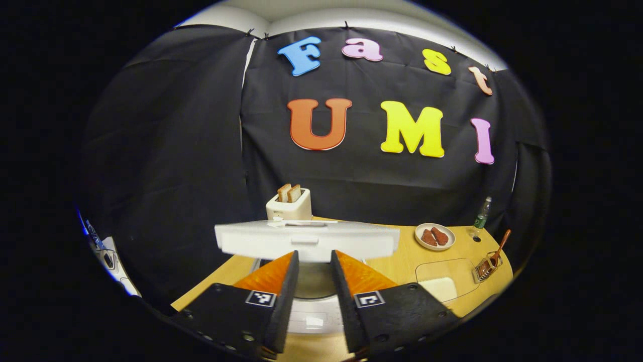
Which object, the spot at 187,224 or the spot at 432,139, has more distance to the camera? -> spot at 432,139
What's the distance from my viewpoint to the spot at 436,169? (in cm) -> 68.2
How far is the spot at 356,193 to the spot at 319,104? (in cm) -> 56.2
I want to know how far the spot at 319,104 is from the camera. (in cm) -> 75.1
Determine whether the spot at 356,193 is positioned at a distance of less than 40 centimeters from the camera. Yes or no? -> no
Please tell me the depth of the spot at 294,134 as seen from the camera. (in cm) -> 80.5
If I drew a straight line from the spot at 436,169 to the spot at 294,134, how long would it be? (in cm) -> 78.9
